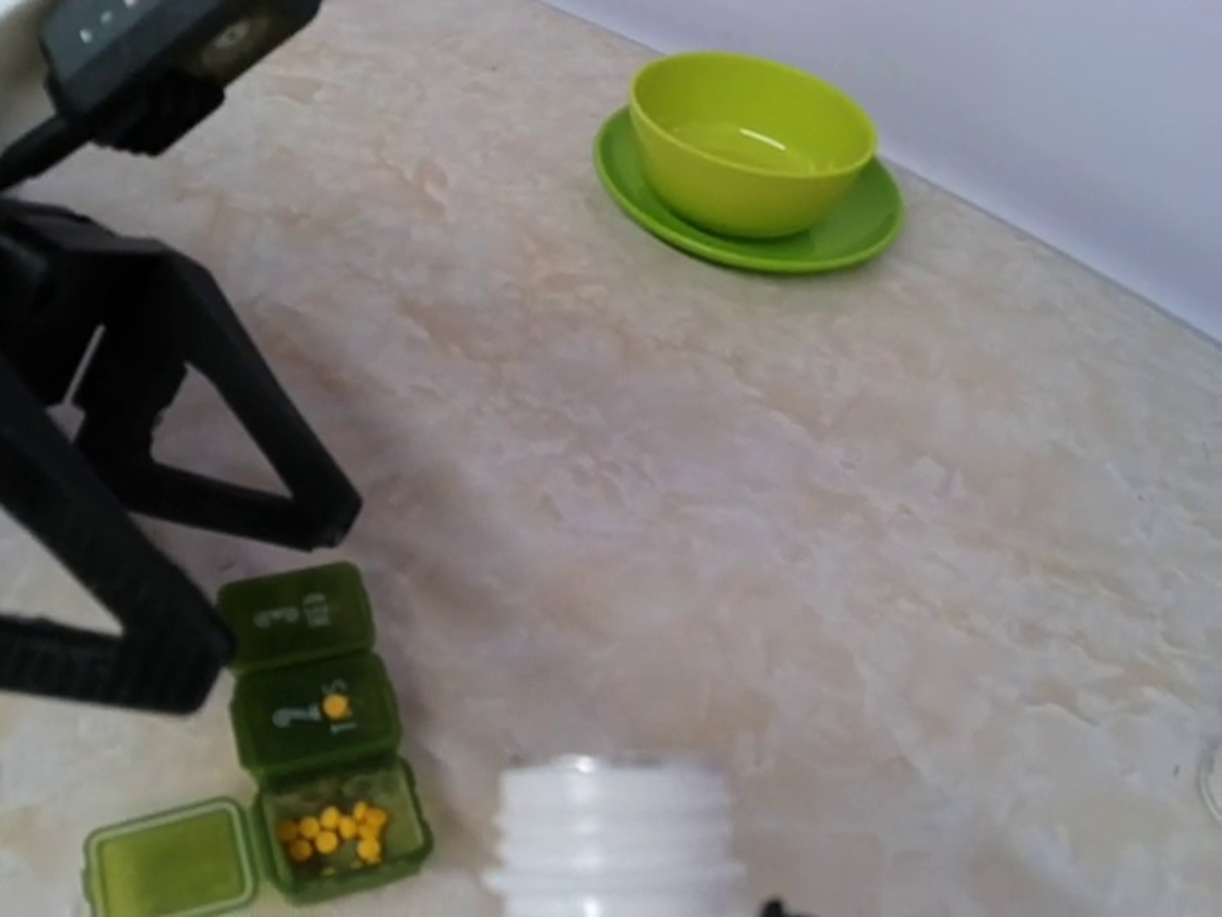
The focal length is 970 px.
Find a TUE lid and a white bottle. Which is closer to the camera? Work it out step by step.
TUE lid: at (184, 860), depth ≈ 21.3 cm
White bottle: at (604, 835), depth ≈ 8.1 cm
Depths: 8.1 < 21.3
Closer: white bottle
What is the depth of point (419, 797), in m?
0.252
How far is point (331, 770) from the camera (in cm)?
23.2
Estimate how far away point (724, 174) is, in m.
0.384
